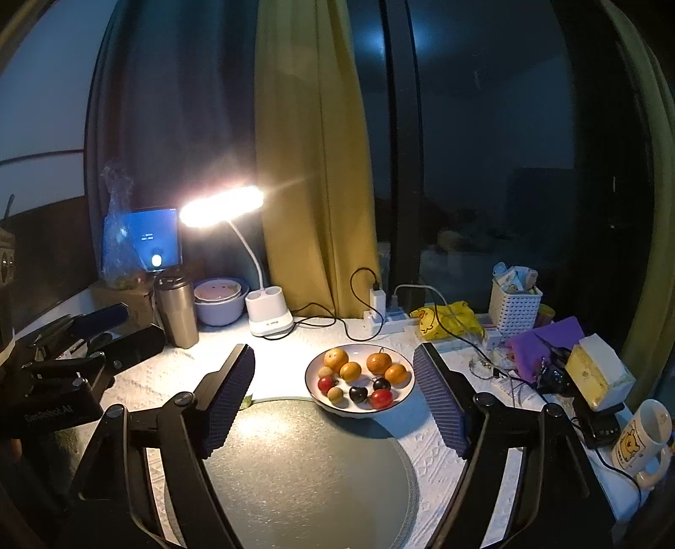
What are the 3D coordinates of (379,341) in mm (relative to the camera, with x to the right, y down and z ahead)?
(97, 137, 533)

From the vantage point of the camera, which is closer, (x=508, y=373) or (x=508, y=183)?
(x=508, y=373)

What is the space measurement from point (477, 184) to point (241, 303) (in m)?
0.659

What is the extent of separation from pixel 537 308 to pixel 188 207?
708 millimetres

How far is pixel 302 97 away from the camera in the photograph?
1.346ft

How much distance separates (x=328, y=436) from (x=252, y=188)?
0.400m

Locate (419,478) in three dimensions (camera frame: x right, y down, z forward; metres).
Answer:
(0.105, 0.247, 0.233)

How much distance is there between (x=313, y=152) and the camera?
0.470 m

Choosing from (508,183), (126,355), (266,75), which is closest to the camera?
(126,355)

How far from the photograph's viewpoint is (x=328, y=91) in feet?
1.366

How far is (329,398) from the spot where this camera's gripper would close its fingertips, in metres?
0.276

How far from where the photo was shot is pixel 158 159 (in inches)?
20.33

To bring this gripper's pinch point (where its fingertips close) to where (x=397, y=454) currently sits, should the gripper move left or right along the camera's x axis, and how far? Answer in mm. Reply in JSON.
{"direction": "right", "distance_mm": 81}

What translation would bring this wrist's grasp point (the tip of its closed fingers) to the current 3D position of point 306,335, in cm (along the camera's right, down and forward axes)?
(-6.1, 9.6, 43.4)

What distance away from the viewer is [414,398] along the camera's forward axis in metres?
0.367

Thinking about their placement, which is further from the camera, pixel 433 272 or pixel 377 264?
pixel 433 272

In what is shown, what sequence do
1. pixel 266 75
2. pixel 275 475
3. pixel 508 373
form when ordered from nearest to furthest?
1. pixel 275 475
2. pixel 508 373
3. pixel 266 75

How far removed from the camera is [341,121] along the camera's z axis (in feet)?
1.435

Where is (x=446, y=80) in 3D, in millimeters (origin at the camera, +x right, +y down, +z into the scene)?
(279, -486, 465)

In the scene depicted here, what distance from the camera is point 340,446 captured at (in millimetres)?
293

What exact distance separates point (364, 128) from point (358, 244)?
239mm

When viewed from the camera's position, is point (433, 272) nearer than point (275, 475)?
No

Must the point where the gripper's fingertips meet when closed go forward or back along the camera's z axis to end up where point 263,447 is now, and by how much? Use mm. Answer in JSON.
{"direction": "forward", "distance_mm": 158}

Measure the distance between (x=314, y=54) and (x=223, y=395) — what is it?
1.882 feet

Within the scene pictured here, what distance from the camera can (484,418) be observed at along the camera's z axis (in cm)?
6.2

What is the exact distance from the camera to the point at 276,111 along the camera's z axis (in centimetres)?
42.0

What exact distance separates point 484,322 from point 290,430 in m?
0.467
